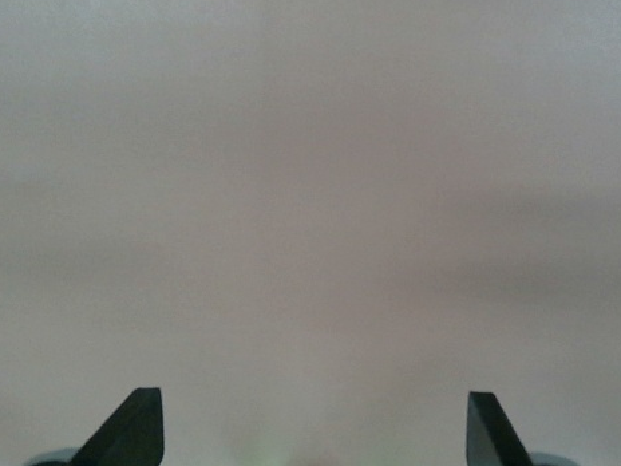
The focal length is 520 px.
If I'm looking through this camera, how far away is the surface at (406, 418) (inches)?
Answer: about 27.0in
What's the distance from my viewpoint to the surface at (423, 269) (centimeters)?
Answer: about 61.9cm
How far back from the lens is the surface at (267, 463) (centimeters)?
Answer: about 72.2cm
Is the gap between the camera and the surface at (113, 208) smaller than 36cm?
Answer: no
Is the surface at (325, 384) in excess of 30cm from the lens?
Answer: yes
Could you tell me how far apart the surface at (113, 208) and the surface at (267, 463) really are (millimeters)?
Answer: about 397mm
